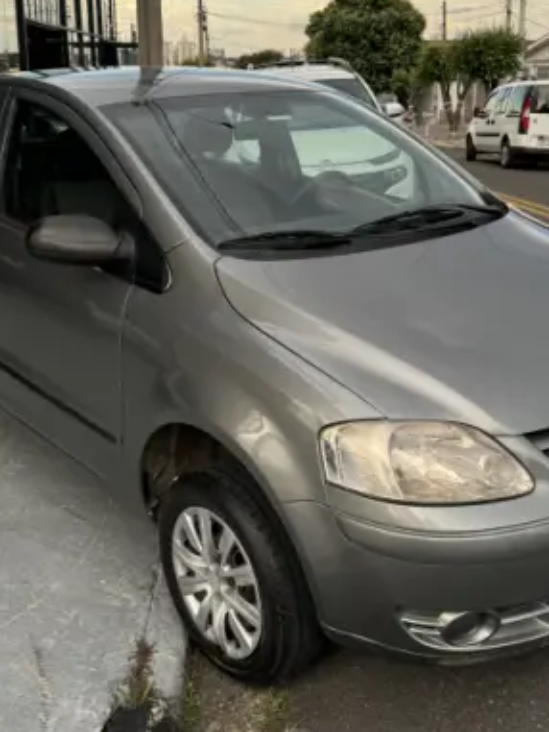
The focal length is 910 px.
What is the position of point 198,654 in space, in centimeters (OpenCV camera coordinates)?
(-23, 87, 285)

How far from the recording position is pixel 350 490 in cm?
222

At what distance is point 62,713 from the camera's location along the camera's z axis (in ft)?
8.11

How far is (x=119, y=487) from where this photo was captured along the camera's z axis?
302 cm

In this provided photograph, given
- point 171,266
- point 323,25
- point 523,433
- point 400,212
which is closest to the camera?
point 523,433

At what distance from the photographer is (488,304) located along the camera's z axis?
2.60 m

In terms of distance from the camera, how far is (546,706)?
260 centimetres

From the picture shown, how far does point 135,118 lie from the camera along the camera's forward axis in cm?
309

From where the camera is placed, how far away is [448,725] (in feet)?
8.39

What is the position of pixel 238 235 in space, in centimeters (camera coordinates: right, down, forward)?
(-11, -40, 278)

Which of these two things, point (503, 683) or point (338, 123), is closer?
point (503, 683)

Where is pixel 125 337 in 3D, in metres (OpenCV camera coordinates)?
(-0.46, -0.09, 2.79)

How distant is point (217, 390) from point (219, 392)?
1cm

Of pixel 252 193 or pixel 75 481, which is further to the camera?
pixel 75 481

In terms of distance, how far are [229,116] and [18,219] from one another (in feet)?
2.92

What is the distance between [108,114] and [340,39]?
51.5 m

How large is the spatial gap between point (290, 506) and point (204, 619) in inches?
25.0

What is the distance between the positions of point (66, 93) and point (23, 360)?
3.26 feet

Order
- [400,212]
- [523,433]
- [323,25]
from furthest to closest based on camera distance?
[323,25], [400,212], [523,433]

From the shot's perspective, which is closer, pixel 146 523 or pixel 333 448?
pixel 333 448

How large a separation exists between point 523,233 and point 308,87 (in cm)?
120

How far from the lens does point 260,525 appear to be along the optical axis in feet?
8.00

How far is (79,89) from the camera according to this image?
3.25m
